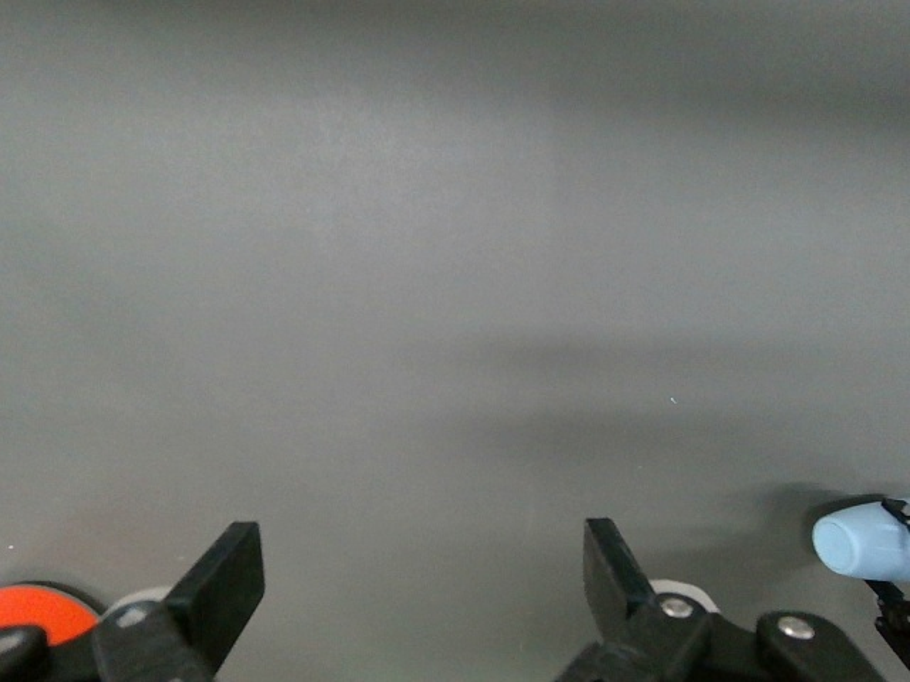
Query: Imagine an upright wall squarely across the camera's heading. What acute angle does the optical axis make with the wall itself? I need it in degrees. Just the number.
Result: 12
